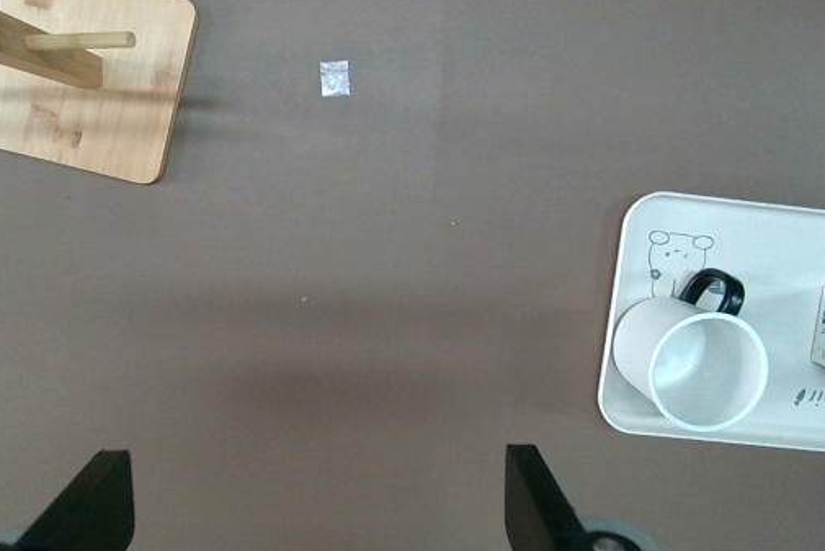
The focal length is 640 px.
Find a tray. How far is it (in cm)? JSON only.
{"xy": [788, 252], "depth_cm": 57.0}
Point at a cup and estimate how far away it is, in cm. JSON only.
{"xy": [693, 358], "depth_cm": 57.6}
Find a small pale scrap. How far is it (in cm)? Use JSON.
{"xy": [334, 69], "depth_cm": 54.7}
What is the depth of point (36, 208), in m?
0.548
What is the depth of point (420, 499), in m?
0.579
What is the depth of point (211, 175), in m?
0.550
